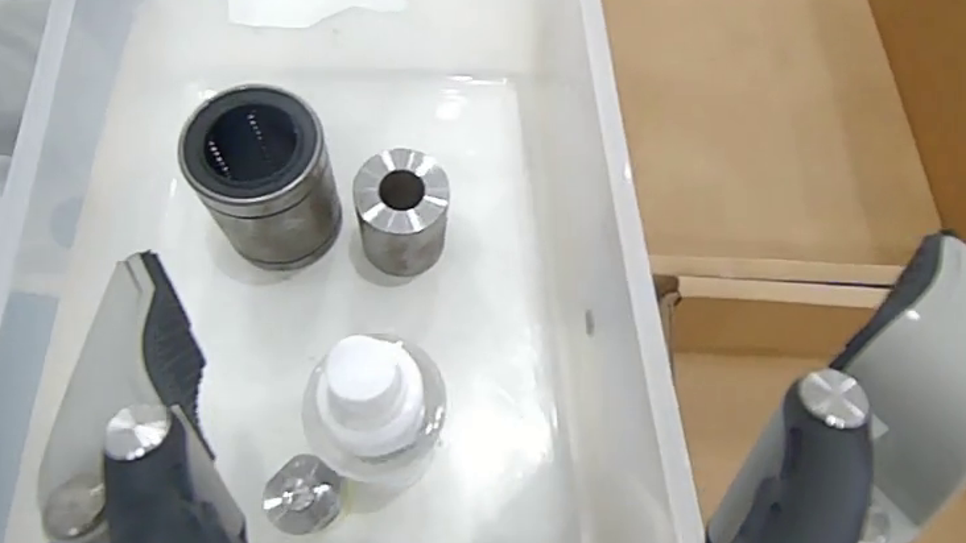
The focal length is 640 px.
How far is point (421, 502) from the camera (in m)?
0.257
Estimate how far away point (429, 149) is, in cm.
32.1
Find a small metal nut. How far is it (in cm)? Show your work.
Position in the image: (301, 497)
Opposite edges: (278, 472), (329, 523)
Apparent size = sqrt((329 - 278)^2 + (523 - 472)^2) = 72 px
True size ≈ 2.5 cm
Depth = focal length * true size / apparent size = 640 * 2.5 / 72 = 22.2 cm
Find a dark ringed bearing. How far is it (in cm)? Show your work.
Position in the image: (256, 190)
Opposite edges: (211, 214), (324, 138)
Apparent size = sqrt((324 - 211)^2 + (214 - 138)^2) = 136 px
True size ≈ 4.8 cm
Depth = focal length * true size / apparent size = 640 * 4.8 / 136 = 22.6 cm
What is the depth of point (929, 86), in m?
0.351
